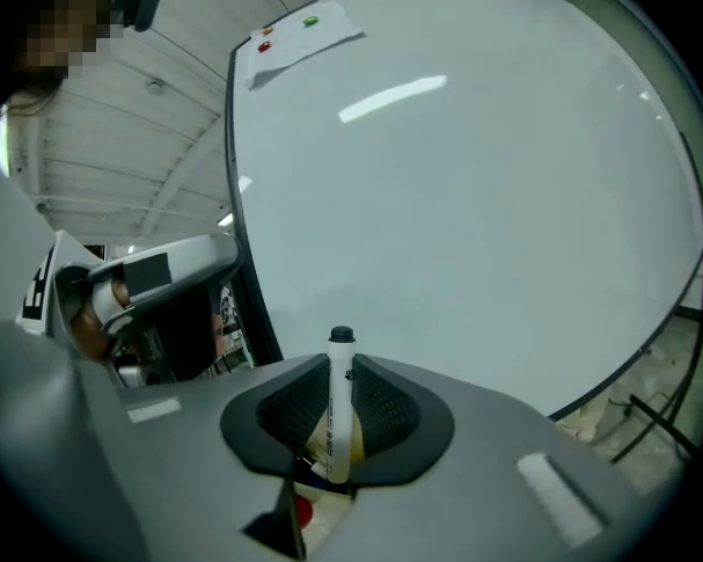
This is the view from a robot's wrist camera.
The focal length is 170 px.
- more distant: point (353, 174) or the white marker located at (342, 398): point (353, 174)
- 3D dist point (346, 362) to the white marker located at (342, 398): 2.7 cm
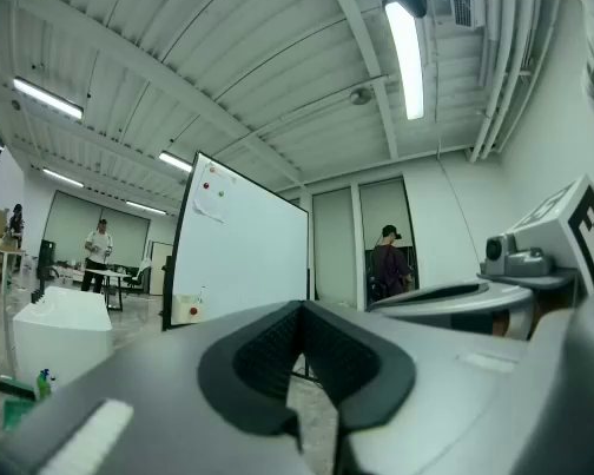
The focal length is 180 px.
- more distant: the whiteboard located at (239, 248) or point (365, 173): point (365, 173)
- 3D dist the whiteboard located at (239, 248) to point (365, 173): 235.7 cm
